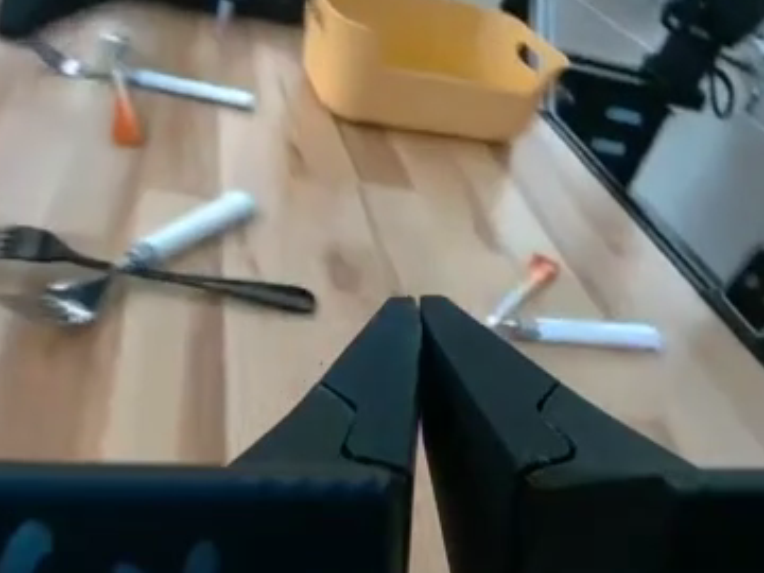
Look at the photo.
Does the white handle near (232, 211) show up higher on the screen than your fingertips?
yes
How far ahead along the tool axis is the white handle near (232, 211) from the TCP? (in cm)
approx. 26.5 cm
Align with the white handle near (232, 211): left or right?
left
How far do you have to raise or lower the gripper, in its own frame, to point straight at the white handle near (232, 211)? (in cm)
7.7 cm down
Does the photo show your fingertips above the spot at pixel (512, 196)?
no
